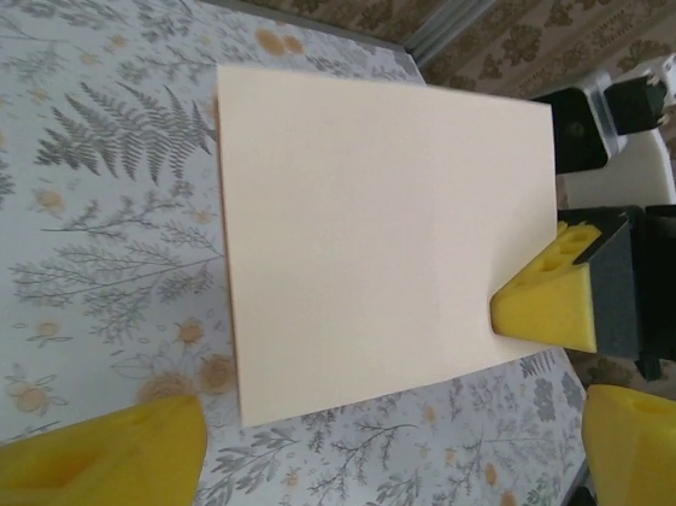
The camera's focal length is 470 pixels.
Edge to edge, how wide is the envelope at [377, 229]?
roughly 9.9 cm
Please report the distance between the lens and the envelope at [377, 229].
About 14.8 cm from the camera.
